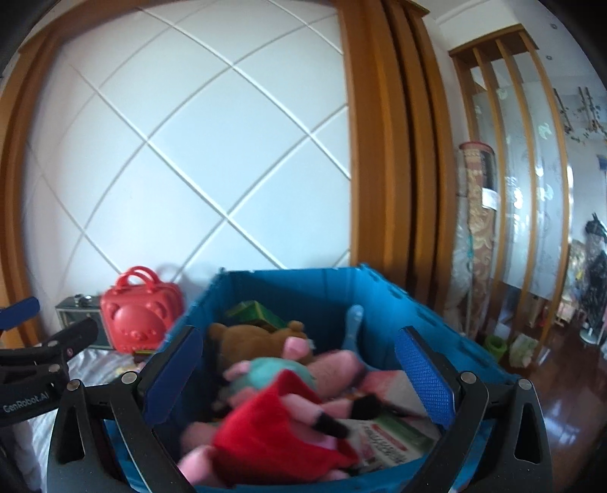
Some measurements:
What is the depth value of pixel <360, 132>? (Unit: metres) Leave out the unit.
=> 0.696
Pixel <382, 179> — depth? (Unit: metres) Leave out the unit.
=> 0.751
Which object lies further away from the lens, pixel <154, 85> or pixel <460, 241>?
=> pixel <460, 241>
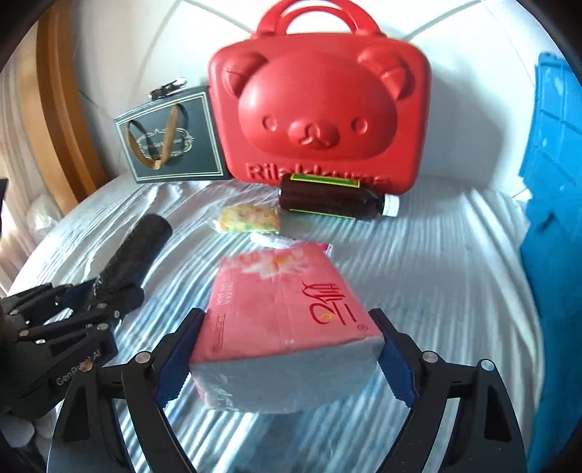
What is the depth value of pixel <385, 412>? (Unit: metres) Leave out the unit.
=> 0.122
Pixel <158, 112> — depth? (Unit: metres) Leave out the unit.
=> 0.299
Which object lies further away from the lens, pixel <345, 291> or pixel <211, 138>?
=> pixel <211, 138>
